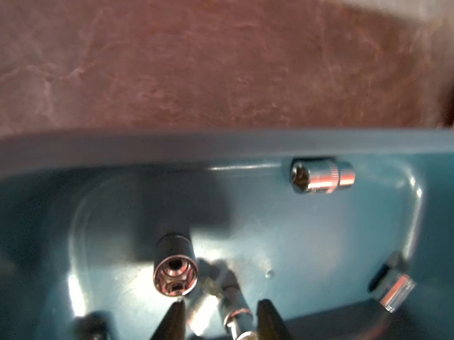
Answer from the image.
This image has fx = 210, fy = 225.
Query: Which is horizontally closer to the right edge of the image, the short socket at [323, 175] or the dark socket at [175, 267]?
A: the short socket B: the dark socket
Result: A
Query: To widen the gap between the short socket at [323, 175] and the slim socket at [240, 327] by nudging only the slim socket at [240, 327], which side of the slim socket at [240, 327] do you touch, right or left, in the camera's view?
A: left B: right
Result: B
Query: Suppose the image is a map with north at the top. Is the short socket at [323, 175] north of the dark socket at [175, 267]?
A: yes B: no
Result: A
